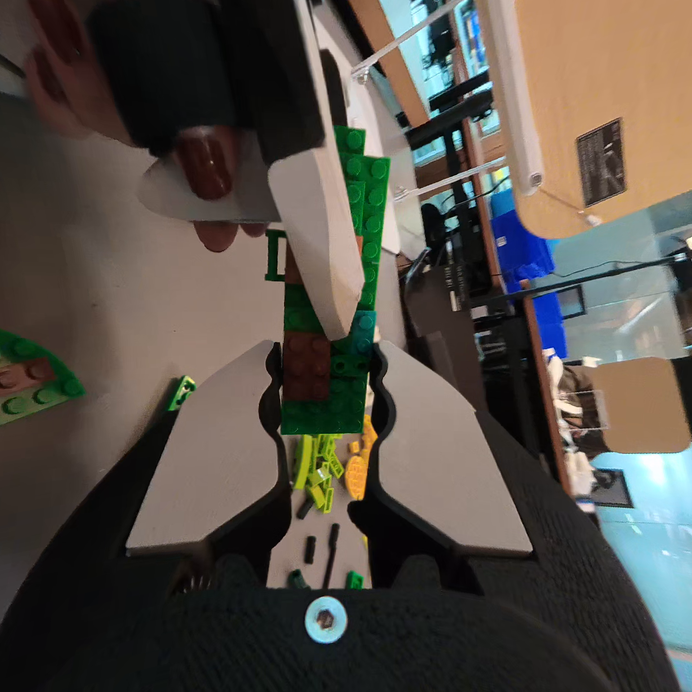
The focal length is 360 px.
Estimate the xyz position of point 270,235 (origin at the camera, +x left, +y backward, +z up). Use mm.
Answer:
(25, -116, 34)

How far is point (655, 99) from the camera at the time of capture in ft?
1.19

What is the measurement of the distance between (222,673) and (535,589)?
0.05 metres

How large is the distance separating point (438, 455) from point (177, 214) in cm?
9.7

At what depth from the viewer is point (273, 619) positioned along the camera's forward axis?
4.7 centimetres

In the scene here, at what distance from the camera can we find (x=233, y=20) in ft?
0.24

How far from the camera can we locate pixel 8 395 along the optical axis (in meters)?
0.10

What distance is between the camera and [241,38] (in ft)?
0.25

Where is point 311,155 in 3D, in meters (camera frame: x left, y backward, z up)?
(0.008, -0.084, 0.042)

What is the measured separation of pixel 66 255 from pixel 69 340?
0.03 m

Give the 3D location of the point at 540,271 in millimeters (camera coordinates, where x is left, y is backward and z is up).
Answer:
(-889, -1752, 335)

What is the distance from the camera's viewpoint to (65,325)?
0.409ft

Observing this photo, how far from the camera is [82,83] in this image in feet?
0.33

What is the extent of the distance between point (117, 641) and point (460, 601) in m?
0.05

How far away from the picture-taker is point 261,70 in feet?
0.25

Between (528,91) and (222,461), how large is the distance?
43.0 cm

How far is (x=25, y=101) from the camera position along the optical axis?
0.13 meters
